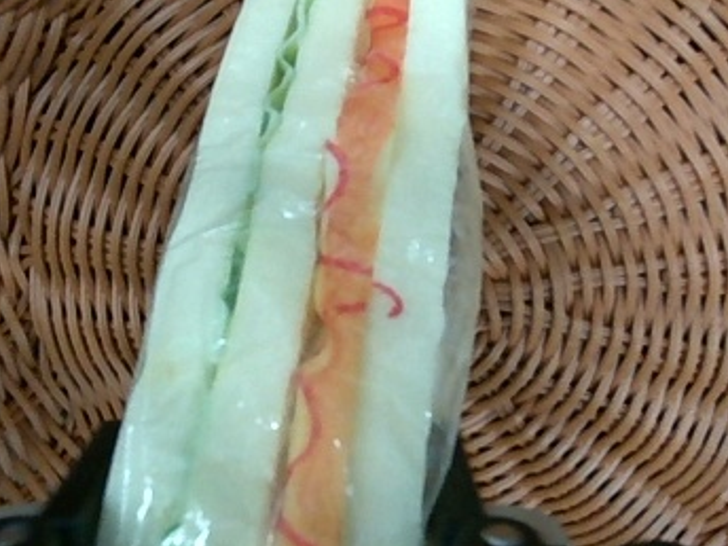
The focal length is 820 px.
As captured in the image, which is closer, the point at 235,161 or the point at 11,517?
the point at 11,517

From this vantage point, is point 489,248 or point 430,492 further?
point 489,248

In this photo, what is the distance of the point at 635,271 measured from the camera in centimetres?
21.0

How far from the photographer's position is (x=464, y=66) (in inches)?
6.01

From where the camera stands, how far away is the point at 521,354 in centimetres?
22.4

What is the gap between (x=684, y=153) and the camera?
19.9 centimetres

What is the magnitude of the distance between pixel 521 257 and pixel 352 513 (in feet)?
0.356

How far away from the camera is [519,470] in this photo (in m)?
0.235

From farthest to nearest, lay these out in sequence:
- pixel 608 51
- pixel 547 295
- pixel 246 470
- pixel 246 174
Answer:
pixel 547 295, pixel 608 51, pixel 246 174, pixel 246 470

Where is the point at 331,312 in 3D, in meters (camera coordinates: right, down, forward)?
(-0.005, 0.006, 0.131)

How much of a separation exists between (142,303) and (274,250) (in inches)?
4.09

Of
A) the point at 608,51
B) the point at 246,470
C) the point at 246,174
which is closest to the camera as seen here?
the point at 246,470

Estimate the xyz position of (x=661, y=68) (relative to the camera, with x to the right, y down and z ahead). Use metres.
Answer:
(0.071, -0.049, 0.194)

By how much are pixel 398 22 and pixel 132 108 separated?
0.088m

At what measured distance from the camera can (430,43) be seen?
0.151 meters

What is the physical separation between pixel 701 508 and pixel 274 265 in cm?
15.8

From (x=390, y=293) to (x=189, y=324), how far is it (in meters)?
0.033

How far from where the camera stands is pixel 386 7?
15.7 centimetres

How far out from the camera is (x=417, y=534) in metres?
0.125

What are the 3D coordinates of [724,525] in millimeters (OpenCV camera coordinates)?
(98, 68, 233)

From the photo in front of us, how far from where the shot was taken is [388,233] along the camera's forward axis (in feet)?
0.448
